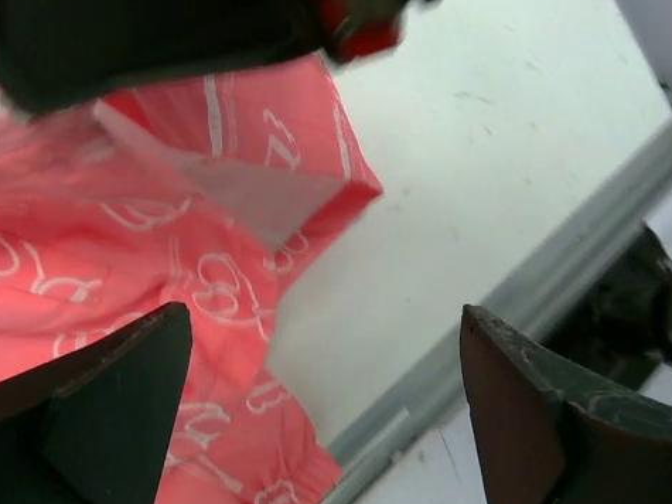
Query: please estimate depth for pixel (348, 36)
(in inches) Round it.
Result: 3in
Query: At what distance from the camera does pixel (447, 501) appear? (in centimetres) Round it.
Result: 40cm
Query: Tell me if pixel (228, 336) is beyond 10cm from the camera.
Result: yes
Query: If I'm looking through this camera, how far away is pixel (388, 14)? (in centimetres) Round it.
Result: 7cm
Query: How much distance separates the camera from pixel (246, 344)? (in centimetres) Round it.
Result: 28cm
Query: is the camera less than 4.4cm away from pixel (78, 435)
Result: no
